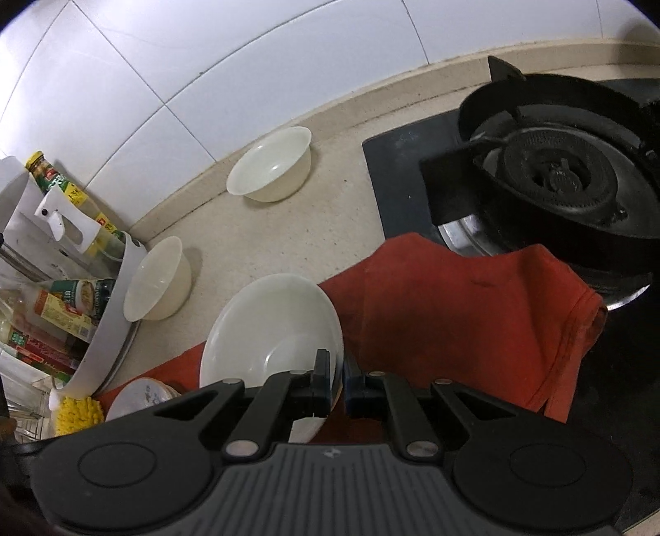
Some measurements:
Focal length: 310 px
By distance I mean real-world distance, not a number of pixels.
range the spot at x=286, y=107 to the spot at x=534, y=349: 0.388 m.
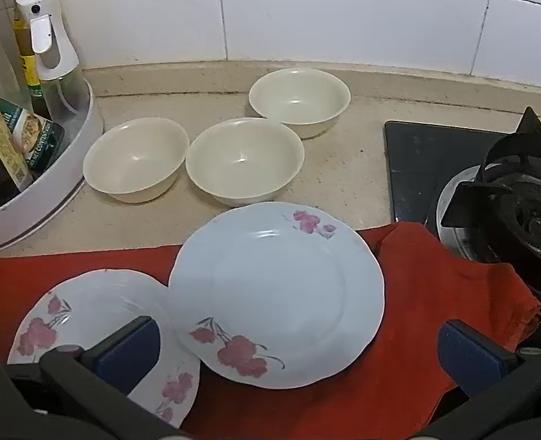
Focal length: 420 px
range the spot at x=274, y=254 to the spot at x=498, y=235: 0.201 m.
